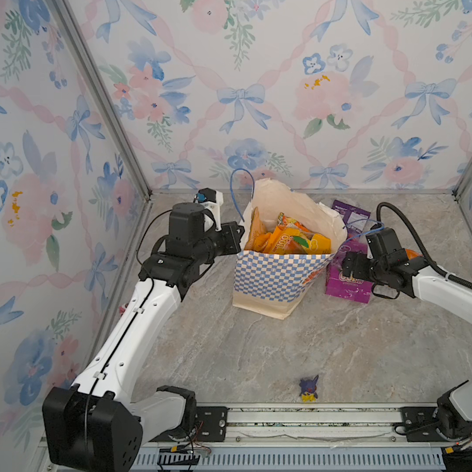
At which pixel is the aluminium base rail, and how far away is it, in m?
(261, 437), 0.741 m
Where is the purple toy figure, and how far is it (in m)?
(308, 387), 0.758 m
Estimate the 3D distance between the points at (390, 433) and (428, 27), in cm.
99.4
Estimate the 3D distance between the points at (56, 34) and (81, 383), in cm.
81.9
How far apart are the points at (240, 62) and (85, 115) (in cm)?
45.5
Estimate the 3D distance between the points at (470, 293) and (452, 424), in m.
0.315
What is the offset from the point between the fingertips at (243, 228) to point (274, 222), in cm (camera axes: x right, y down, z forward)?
7.0, -1.7, 23.1
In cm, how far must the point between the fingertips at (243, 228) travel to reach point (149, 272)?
28.8
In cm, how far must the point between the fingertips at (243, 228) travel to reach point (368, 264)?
32.1
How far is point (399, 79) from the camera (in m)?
0.944
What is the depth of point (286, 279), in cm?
79.1
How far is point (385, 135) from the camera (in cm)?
109.5
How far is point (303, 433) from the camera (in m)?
0.746
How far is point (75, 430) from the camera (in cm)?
38.6
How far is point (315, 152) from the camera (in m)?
1.142
